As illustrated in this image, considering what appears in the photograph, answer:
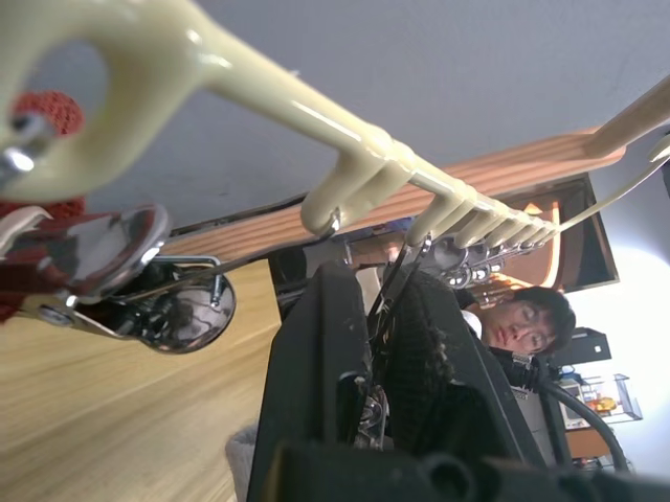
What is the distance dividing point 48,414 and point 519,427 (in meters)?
0.318

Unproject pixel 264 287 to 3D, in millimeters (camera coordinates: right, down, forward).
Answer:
(-99, 51, 586)

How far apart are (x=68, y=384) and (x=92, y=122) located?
12.02 inches

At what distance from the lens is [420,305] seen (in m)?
0.075

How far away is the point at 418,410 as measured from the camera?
66mm

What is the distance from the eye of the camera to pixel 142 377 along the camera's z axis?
351mm

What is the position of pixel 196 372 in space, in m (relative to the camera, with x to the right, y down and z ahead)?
(-0.138, 0.122, 0.409)

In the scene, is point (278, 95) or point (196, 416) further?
point (196, 416)

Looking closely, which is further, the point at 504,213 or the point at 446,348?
the point at 504,213

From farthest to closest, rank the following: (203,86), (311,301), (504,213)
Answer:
(504,213) → (311,301) → (203,86)

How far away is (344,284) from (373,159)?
26mm

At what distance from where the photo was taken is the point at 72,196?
6.2 centimetres

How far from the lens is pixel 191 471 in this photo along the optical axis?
0.359m

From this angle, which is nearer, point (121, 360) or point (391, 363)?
point (391, 363)

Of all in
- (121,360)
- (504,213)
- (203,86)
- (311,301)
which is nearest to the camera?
(203,86)

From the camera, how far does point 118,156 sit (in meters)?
0.060

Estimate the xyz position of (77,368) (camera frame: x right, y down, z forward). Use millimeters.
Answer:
(-191, 88, 302)

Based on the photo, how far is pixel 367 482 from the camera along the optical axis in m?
0.043

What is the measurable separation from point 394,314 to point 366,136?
1.41 inches

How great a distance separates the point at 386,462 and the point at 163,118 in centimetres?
5.4

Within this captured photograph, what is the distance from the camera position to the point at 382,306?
3.39 inches

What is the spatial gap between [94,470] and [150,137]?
12.49 inches

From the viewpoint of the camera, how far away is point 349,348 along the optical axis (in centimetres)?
6.6
